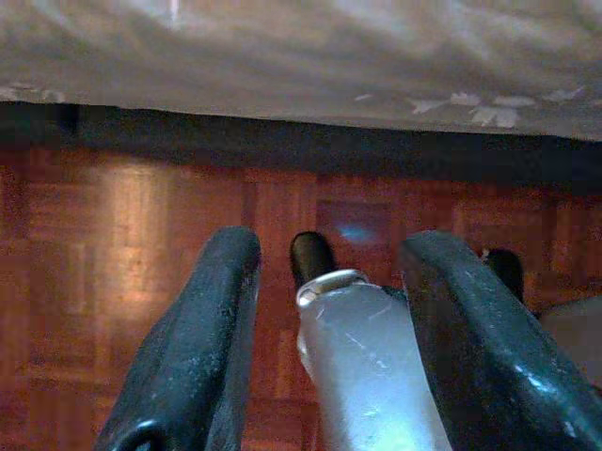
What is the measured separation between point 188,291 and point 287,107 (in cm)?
27.9

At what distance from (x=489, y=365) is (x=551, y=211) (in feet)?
2.41

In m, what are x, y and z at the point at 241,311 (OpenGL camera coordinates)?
(-0.012, -0.016, -0.070)

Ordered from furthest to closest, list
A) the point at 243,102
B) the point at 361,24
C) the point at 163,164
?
the point at 163,164
the point at 243,102
the point at 361,24

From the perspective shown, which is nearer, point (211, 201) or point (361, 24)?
point (361, 24)

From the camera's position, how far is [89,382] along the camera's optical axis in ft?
2.25

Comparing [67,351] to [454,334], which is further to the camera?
[67,351]

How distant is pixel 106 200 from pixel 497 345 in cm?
72.3

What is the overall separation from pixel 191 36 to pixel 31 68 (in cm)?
14.2

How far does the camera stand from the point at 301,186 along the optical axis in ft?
2.19

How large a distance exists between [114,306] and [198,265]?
691 millimetres

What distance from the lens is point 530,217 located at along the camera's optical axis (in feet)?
2.19

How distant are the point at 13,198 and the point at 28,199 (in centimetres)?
2.9

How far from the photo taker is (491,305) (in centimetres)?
6.6

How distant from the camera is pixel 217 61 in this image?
26.1cm

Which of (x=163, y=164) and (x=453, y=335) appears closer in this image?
(x=453, y=335)

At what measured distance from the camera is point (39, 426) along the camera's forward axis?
693mm

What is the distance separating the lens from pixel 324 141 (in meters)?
0.42

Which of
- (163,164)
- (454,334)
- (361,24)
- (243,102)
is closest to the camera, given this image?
(454,334)

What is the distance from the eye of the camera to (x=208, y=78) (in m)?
0.28

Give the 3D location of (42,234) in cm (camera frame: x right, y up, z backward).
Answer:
(-47.2, -1.9, -67.7)

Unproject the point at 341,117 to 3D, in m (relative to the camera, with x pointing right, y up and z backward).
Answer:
(0.034, 0.097, -0.344)

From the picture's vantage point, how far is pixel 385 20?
0.23 meters
